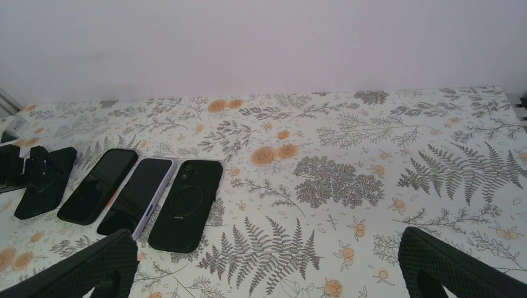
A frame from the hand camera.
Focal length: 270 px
If you stretched a string from the phone case at (63, 215) straight to the black-cased phone at (178, 228), how long would it be? Answer in a sentence.
Answer: The straight-line distance between the phone case at (63, 215) and the black-cased phone at (178, 228) is 0.217 meters.
how long is the black-cased phone at (178, 228)
Answer in a sentence.
Answer: Tip to tip, the black-cased phone at (178, 228) measures about 0.149 meters.
Distance of the black-cased phone at (178, 228) from the lens? Answer in a sentence.
Answer: The photo places the black-cased phone at (178, 228) at a depth of 0.377 meters.
